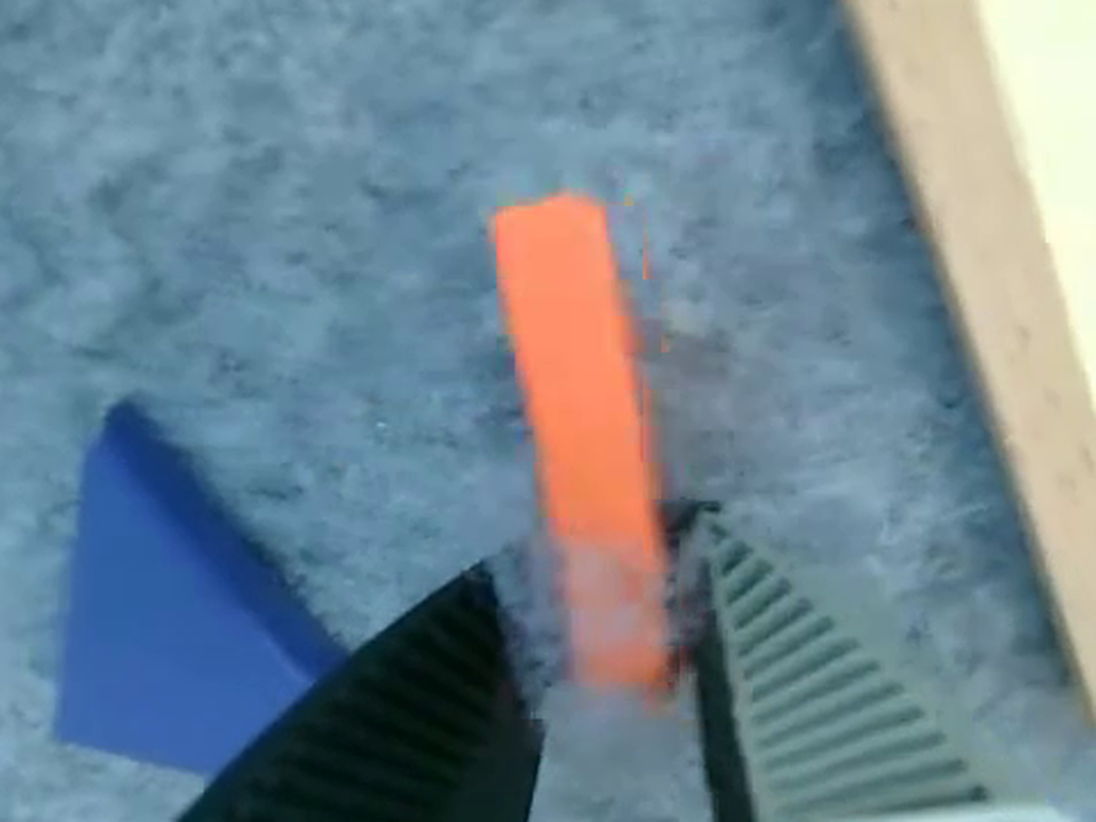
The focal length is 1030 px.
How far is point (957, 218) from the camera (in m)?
0.090
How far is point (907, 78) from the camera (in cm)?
8.4
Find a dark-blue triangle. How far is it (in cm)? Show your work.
Position in the image: (152, 607)
Endpoints: (59, 681), (241, 524)
Size in pixels = sqrt((241 - 59)^2 + (681 - 524)^2) = 240 px
Actual size ≈ 2.7 cm
Distance = focal length * actual size / size in pixels = 1030 * 2.7 / 240 = 11.6 cm
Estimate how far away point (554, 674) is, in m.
0.110
